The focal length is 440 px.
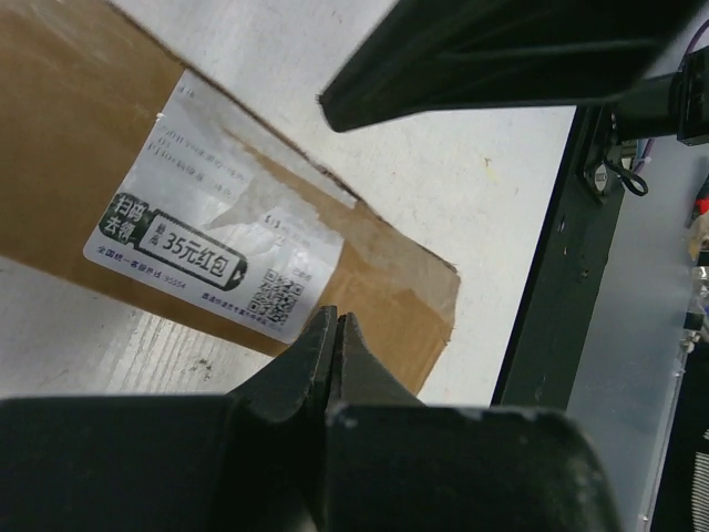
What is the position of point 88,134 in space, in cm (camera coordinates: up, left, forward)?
(3.8, 7.3, 12.0)

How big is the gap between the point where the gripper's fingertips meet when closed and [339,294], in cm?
2.9

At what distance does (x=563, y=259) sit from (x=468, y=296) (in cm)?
15.9

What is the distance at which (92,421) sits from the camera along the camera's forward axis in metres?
0.032

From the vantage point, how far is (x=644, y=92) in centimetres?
44.5

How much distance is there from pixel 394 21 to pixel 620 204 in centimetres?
52.8

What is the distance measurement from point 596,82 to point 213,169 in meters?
0.112

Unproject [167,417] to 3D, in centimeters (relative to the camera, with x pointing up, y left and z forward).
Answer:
(-1.1, 1.4, 3.3)

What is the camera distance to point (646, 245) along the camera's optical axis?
23.35 inches

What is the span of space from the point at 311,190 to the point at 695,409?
0.891 m

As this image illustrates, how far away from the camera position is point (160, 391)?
0.205 metres

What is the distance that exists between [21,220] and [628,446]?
2.470 feet

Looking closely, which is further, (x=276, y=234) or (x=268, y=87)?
(x=268, y=87)

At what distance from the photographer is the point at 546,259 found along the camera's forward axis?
423 mm

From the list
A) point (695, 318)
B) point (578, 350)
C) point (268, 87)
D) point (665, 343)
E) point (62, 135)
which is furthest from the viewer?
point (695, 318)

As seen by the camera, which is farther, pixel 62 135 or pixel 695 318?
pixel 695 318

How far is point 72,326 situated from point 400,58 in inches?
6.58

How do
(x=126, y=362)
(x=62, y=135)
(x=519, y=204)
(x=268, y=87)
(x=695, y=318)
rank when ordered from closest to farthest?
(x=62, y=135) → (x=126, y=362) → (x=268, y=87) → (x=519, y=204) → (x=695, y=318)

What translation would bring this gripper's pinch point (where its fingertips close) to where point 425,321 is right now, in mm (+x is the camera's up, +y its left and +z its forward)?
(-7, -41, 61)

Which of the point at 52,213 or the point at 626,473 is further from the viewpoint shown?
the point at 626,473

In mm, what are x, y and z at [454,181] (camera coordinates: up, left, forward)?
(67, -77, 326)

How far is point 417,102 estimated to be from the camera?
4.50 inches

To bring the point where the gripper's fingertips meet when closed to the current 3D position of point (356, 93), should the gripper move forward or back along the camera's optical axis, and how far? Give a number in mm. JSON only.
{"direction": "back", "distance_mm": 40}

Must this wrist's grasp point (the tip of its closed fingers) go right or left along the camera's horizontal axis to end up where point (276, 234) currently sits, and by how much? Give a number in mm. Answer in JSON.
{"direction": "left", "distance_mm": 22}

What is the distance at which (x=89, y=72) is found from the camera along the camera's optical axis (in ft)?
0.388

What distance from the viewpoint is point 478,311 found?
0.359 meters

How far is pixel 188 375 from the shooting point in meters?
0.213
